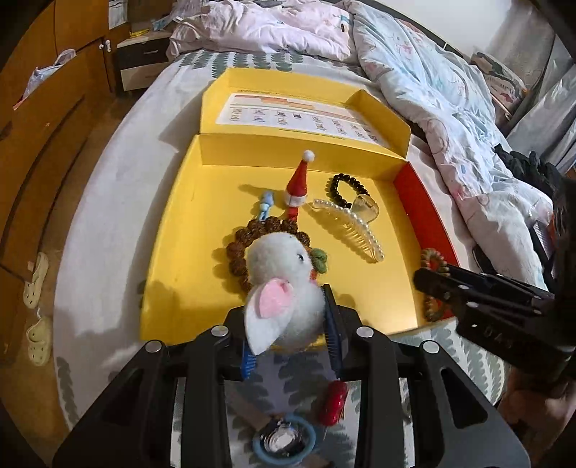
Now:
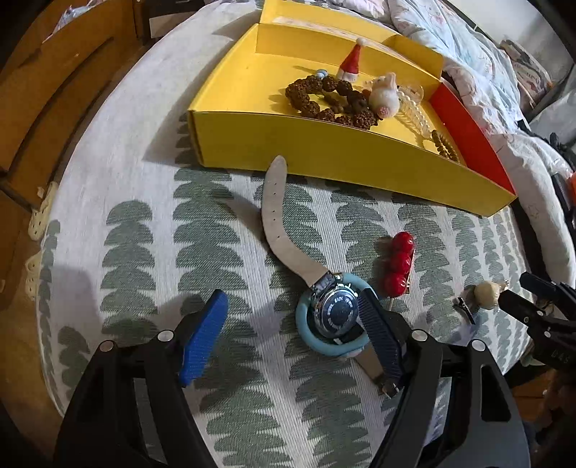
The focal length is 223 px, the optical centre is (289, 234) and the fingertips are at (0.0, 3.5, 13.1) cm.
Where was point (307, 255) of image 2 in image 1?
[256, 408]
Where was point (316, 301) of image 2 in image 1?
[264, 437]
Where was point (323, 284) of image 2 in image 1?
[268, 429]
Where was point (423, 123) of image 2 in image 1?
[376, 247]
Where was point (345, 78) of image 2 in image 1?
[293, 203]
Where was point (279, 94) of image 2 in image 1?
[222, 247]
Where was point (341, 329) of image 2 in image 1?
[286, 449]
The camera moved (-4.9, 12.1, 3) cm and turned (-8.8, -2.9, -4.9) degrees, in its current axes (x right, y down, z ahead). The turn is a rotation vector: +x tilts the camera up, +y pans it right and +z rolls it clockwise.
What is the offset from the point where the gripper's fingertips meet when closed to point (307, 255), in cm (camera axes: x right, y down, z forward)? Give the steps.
In image 1: (256, 408)
Lens distortion: too large to triangulate
Estimated depth ≈ 16.1 cm
Right of the camera = (x - centre x) · depth / focal length = (307 - 289) · 16.1 / 223 = 1.3 cm
Down from the camera = (y - centre y) · depth / focal length = (255 - 234) · 16.1 / 223 = 1.5 cm
From the fingertips = (right, down, depth) - fingertips = (1.3, 1.5, 16.1) - (0.0, 3.5, 13.1) = (1.3, -2.0, 3.0) cm
Between the fingers? no
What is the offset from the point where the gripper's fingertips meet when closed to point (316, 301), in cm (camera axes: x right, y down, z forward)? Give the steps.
In image 1: (264, 437)
Lens distortion: too large to triangulate
Estimated depth ≈ 14.0 cm
Right of the camera = (x - centre x) · depth / focal length = (316 - 289) · 14.0 / 223 = 1.7 cm
Down from the camera = (y - centre y) · depth / focal length = (301 - 234) · 14.0 / 223 = 4.2 cm
From the fingertips = (right, down, depth) - fingertips = (1.7, 4.2, 14.0) - (0.0, 3.5, 13.1) = (1.7, 0.7, 0.9) cm
Between the fingers? maybe
